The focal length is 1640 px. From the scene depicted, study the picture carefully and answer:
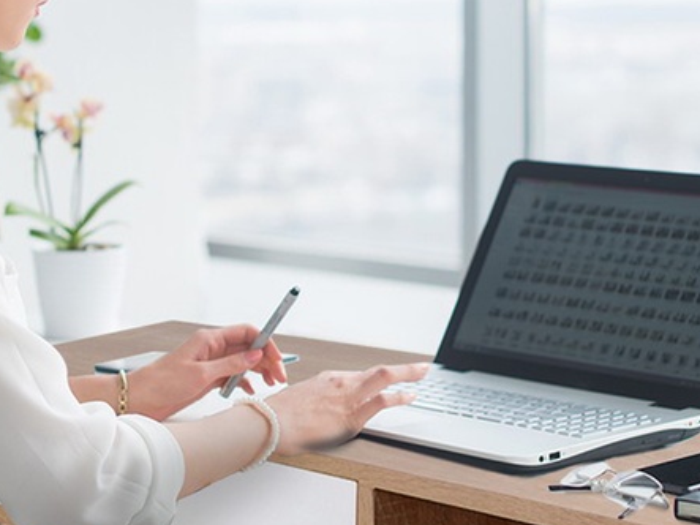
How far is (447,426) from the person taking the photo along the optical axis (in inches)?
59.8

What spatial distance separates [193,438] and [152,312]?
247 centimetres

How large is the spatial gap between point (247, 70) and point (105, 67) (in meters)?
0.67

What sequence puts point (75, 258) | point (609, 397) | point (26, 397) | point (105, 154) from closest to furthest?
point (26, 397) → point (609, 397) → point (75, 258) → point (105, 154)

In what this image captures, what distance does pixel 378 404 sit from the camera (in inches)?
59.5

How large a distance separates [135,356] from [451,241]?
211 centimetres

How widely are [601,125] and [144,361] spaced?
205cm

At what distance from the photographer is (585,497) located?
4.37 ft

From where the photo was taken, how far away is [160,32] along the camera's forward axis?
3.80 meters

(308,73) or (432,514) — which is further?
(308,73)

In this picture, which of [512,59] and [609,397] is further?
[512,59]

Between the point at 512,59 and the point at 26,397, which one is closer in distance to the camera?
the point at 26,397

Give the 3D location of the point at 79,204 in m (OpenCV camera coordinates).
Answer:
(-0.60, -0.13, 3.63)

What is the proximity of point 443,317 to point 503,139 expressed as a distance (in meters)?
0.45

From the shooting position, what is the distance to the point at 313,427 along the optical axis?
149 centimetres

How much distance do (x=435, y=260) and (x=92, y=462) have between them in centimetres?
268

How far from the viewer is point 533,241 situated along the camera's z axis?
1736mm

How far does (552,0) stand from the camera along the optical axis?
3.77m

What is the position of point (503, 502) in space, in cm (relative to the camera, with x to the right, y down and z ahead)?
(12, 19, 133)

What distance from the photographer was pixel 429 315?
3959 millimetres

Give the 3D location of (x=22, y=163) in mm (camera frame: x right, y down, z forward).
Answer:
(-699, -211, 3504)

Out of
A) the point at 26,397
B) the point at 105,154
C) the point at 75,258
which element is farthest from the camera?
the point at 105,154

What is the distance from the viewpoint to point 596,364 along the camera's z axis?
5.35ft
